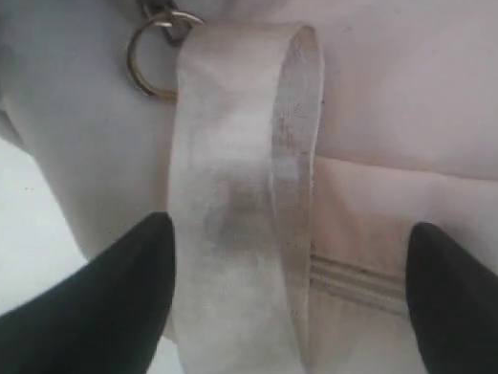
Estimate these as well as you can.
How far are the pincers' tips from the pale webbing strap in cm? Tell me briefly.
approx 4.6 cm
